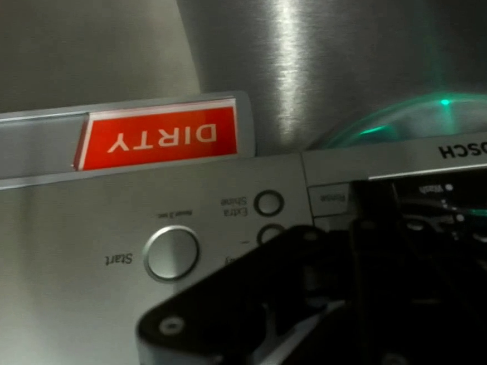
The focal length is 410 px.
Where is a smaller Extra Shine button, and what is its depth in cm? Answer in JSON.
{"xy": [268, 204], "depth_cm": 17.8}
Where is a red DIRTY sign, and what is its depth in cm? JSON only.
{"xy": [157, 137], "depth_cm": 21.2}
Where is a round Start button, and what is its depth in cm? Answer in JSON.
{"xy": [171, 253], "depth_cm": 16.7}
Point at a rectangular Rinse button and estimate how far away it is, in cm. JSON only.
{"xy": [329, 198], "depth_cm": 18.0}
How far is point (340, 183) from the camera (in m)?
0.18
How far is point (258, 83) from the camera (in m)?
0.25
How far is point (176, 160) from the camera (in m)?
0.20
